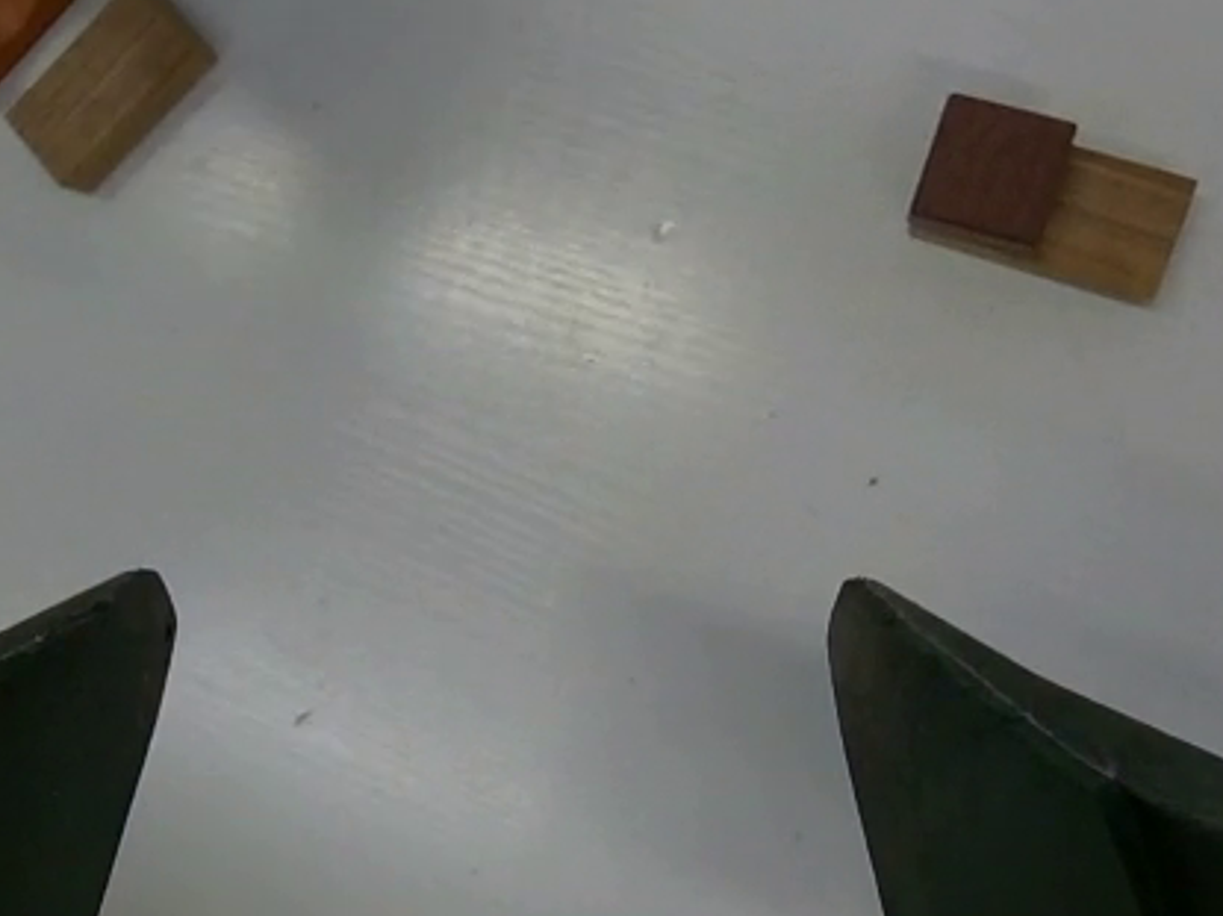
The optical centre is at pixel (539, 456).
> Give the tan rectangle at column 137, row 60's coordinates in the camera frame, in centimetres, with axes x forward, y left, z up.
(33.3, 11.6, 11.5)
